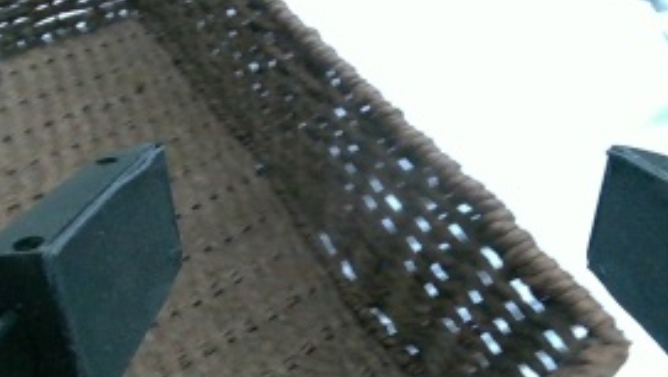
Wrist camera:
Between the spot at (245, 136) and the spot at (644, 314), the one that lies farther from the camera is the spot at (245, 136).
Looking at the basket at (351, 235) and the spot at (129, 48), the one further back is the spot at (129, 48).
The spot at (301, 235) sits 28.0 centimeters from the camera.
